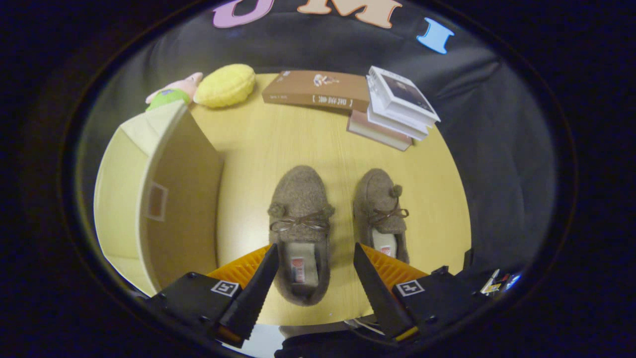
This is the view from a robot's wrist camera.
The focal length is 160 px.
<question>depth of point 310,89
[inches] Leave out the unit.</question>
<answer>12.9</answer>
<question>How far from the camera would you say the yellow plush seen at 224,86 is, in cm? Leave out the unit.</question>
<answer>25.4</answer>
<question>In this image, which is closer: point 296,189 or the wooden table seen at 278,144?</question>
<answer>point 296,189</answer>
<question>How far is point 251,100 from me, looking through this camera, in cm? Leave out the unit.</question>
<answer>35.6</answer>
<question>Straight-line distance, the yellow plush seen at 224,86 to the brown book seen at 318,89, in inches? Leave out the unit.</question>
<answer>8.9</answer>
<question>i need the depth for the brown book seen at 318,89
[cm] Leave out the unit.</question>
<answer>32.9</answer>
